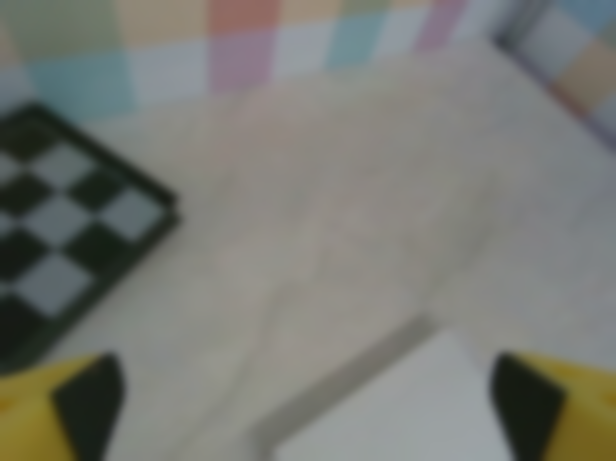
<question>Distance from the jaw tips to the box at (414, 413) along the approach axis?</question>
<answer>15.7 centimetres</answer>
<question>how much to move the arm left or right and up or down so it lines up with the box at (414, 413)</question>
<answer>right 9.8 centimetres / down 21.5 centimetres</answer>
